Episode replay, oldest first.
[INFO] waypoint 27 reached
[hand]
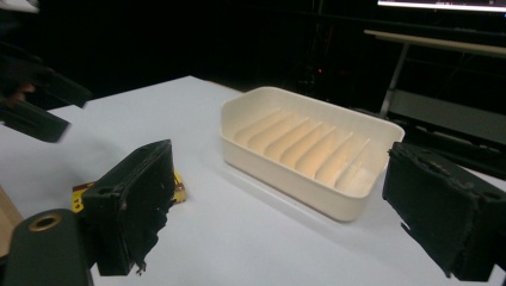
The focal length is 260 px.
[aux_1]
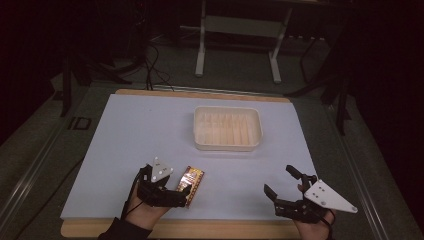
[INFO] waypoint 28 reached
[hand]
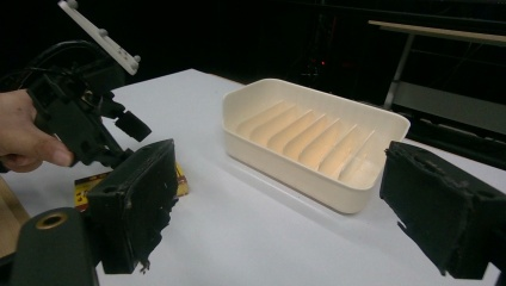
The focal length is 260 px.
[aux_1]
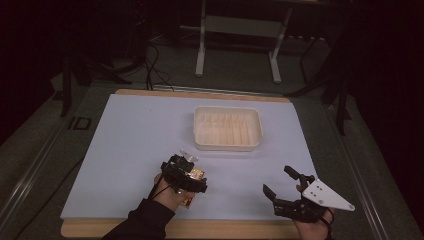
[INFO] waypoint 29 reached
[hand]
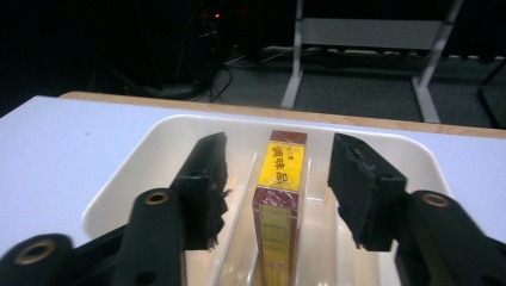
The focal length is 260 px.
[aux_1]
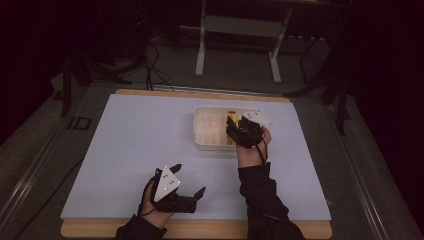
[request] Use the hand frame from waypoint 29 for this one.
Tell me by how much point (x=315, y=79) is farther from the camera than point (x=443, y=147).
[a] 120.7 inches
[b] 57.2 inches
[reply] b
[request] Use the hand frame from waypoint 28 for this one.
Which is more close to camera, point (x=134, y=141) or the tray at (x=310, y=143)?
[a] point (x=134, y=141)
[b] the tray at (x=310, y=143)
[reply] b
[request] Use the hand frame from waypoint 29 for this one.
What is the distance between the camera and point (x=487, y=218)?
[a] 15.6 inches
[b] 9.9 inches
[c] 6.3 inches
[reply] b
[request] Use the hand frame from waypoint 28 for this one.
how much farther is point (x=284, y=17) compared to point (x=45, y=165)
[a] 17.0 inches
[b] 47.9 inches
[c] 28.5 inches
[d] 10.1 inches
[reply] b
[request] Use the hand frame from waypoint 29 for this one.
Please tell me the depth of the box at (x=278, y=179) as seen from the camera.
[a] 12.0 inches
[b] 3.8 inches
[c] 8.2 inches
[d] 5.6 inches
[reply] d
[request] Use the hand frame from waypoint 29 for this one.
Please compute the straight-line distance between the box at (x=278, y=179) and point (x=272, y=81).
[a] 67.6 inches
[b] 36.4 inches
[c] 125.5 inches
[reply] a
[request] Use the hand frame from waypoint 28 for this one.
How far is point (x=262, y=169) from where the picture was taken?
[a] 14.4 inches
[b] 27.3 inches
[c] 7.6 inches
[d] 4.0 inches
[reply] a
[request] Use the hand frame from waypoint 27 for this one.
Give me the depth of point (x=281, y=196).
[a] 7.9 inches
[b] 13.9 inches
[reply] b
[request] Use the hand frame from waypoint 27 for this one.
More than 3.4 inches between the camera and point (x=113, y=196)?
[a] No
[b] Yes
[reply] a
